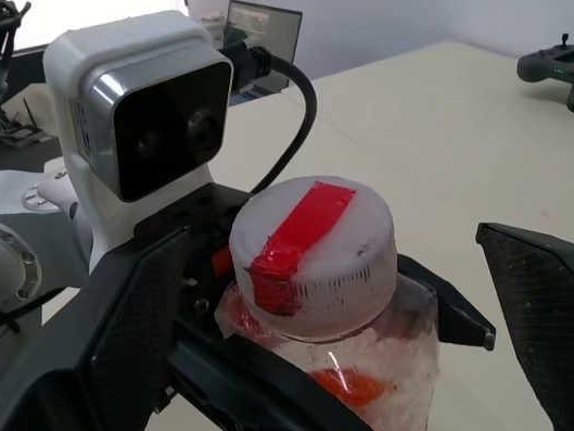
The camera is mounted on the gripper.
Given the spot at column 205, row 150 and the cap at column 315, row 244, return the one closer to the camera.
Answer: Closer: the cap at column 315, row 244
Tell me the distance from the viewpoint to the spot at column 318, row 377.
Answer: Somewhere near 4.0 inches.
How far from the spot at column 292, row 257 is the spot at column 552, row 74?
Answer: Roughly 22.6 inches.
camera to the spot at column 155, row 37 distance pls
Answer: The depth is 4.4 inches.
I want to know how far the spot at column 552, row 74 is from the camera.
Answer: 20.6 inches from the camera.
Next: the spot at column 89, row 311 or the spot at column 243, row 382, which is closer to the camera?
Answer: Going with the spot at column 89, row 311.
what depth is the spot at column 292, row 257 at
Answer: Somewhere near 3.7 inches.
